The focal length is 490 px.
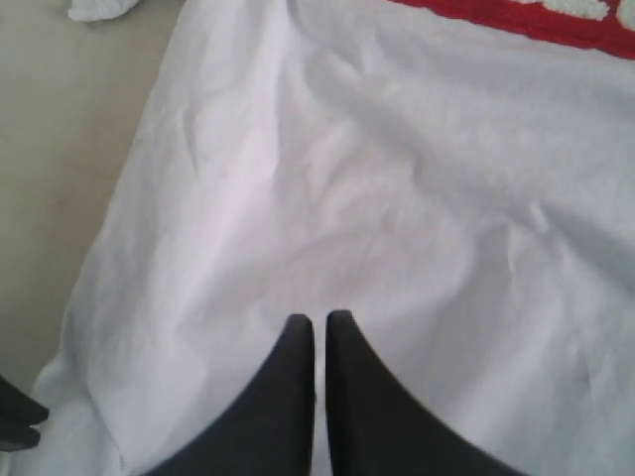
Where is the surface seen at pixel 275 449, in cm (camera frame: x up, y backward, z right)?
(-3.1, -6.5, -0.5)

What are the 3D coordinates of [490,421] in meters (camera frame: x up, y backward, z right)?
(-0.084, -0.201, 0.071)

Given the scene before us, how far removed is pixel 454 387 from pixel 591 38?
0.538 feet

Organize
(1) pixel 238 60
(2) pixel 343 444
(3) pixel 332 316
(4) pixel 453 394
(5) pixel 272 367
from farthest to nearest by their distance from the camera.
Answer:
(1) pixel 238 60 > (4) pixel 453 394 > (3) pixel 332 316 > (5) pixel 272 367 > (2) pixel 343 444

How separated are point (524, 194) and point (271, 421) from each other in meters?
0.176

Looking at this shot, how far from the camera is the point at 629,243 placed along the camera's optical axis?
195 mm

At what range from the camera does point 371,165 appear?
9.41 inches

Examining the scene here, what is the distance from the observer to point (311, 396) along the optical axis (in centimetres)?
8.5

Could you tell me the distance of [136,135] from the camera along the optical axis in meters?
0.281

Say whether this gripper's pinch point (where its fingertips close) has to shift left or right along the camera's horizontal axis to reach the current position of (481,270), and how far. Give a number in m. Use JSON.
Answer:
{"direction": "right", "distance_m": 0.070}

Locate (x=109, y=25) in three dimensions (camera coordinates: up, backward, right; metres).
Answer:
(0.120, -0.313, -0.131)

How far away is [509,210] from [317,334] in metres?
0.145

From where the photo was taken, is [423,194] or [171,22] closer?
[423,194]

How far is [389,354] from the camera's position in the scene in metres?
0.219

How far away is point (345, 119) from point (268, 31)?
6.9 cm

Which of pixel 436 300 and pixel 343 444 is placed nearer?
pixel 343 444

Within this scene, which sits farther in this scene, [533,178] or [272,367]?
[533,178]

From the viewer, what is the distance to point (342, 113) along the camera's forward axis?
249mm

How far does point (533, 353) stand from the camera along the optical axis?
0.660 feet

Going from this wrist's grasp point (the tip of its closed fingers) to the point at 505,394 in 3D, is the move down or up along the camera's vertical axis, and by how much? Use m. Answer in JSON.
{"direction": "down", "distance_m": 0.040}

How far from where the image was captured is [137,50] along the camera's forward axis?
0.301m

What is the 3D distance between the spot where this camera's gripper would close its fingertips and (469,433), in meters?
0.115

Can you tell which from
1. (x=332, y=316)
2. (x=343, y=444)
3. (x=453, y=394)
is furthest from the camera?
(x=453, y=394)

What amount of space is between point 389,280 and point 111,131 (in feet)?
0.618

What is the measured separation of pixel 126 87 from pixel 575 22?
0.244m

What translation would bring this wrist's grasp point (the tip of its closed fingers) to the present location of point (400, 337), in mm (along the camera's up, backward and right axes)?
(-21, -99, 36)

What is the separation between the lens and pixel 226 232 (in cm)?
25.1
